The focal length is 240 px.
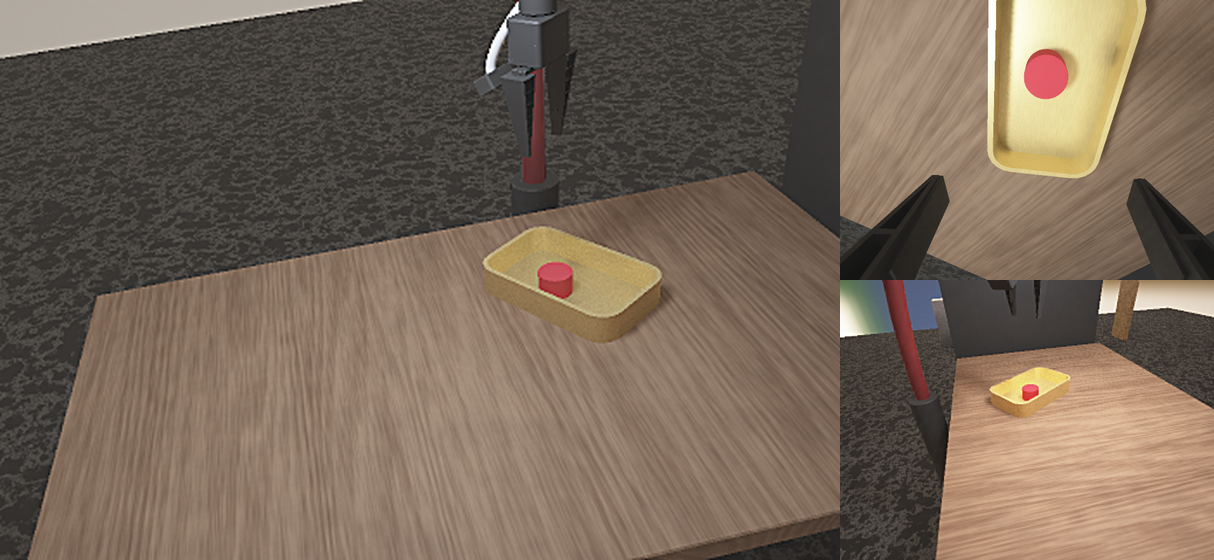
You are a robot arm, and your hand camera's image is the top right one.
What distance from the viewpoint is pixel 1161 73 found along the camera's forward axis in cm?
30.0

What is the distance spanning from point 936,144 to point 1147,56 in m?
0.325

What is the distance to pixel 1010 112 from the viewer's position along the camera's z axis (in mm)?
338

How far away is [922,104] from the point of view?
343 millimetres

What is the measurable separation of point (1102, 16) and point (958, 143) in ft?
0.865

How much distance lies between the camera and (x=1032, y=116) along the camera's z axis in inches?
13.37

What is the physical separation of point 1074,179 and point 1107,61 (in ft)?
0.646

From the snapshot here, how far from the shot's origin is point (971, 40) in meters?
0.295

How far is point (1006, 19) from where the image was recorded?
0.278 metres

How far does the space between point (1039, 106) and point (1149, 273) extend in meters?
0.531

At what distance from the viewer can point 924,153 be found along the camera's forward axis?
38.7cm

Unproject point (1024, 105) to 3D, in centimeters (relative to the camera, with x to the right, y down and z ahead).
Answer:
(-0.3, -4.8, 33.1)

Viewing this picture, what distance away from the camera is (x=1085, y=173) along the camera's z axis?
33.5 cm

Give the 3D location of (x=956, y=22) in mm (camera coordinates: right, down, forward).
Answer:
(-83, -139, 286)

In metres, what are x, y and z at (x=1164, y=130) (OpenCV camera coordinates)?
(0.203, -0.014, 0.341)

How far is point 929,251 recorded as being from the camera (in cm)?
52.5
